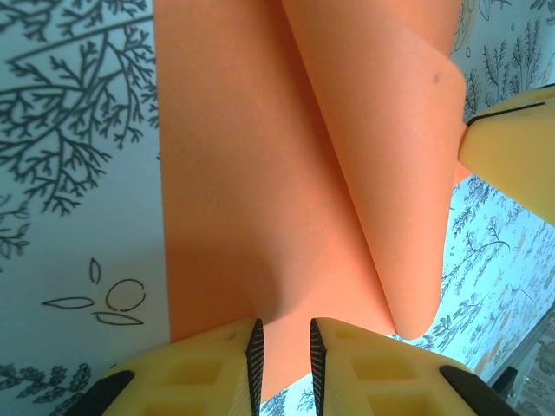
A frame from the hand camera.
the spot at pixel x=467, y=111 z-depth (millimetres) = 136
the spot at pixel x=391, y=97 depth (millimetres) = 68
est. distance the spot at pixel x=402, y=198 to the spot at pixel x=151, y=375 (millimetres) = 70
the spot at pixel x=302, y=200 distance to camera (millimetres) = 90
farther target (the spot at pixel x=412, y=245, the spot at pixel x=320, y=86) = spot at pixel x=412, y=245
camera depth of the spot at pixel x=151, y=375 (millimetres) = 64
Euclidean the spot at pixel x=391, y=97–the spot at pixel x=467, y=111 (millimetres) = 88
the spot at pixel x=402, y=198 depth value (millimetres) = 87
